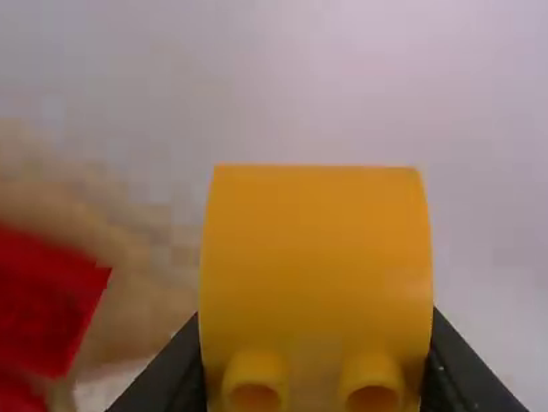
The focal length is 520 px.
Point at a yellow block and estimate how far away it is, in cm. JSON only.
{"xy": [316, 312], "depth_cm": 7.2}
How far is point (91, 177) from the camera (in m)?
0.171
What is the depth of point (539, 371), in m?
0.221
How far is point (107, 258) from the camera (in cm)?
17.8
